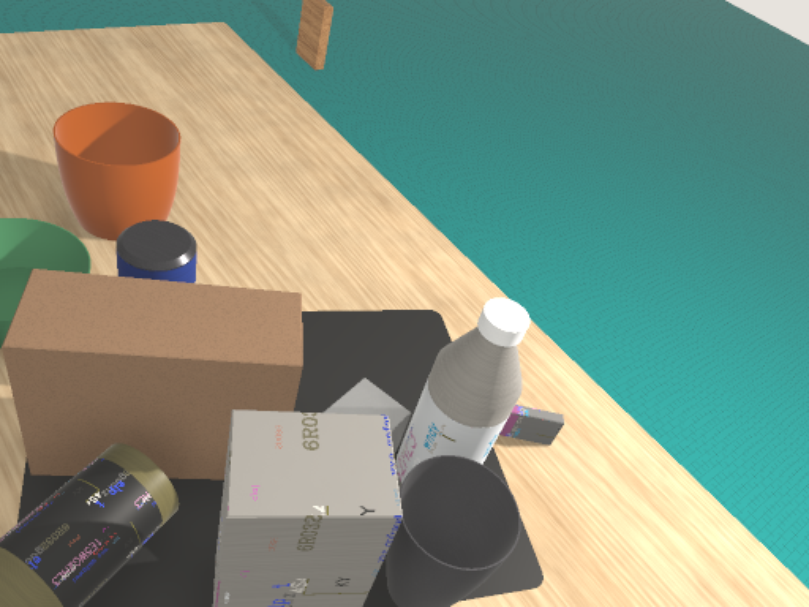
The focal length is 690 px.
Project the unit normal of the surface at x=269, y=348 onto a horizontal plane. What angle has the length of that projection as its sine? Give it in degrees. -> approx. 0°
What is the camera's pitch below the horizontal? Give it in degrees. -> approx. 42°
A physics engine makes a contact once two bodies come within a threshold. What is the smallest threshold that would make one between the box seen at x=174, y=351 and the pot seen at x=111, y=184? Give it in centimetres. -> approx. 17.8 cm
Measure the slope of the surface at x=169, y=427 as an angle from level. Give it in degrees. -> approx. 90°
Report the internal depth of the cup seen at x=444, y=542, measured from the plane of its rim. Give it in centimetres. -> approx. 9.6 cm
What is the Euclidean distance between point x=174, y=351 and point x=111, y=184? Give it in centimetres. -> approx. 26.0 cm
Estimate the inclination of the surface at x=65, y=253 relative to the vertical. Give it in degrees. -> approx. 19°
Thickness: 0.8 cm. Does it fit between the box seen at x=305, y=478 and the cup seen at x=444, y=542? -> yes
